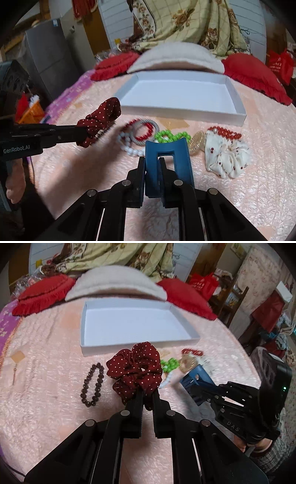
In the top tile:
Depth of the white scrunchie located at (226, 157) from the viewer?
Depth: 0.130 m.
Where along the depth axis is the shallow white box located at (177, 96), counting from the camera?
About 0.289 m.
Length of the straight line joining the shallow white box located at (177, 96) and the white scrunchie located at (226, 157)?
That's roughly 0.209 m.
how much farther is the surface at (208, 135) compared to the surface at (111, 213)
0.094 m behind.
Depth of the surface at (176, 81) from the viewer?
The depth is 0.354 m.
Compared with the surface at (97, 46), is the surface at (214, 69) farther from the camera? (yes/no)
no
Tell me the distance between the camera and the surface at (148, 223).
Close to 0.116 m.
